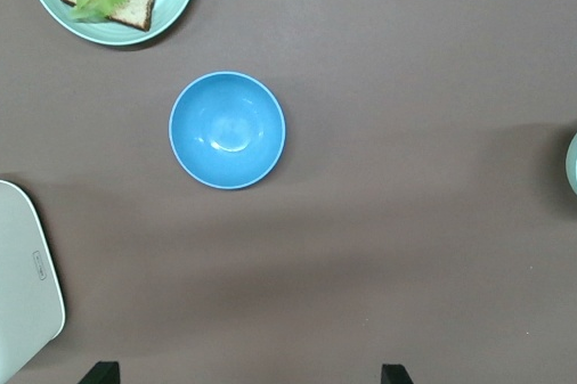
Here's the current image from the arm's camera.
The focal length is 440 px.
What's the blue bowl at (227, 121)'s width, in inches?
Somewhere near 5.4 in.
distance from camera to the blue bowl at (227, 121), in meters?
Approximately 0.547 m.
